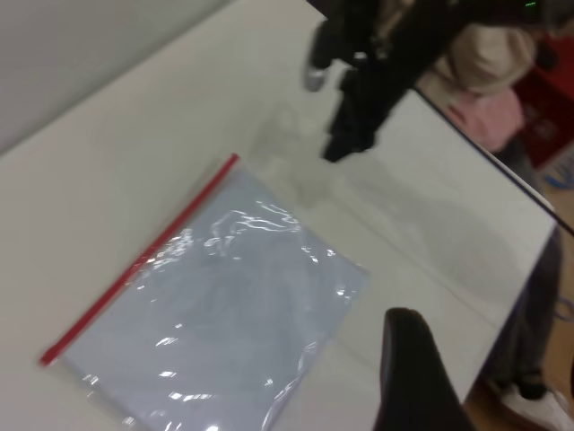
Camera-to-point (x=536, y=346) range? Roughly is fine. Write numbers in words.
one thousand two hundred sixty millimetres

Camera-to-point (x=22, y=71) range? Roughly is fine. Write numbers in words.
five hundred seventy-two millimetres

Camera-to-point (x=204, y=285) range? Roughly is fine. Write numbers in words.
six hundred thirty-two millimetres

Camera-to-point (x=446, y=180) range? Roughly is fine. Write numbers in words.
eight hundred sixteen millimetres

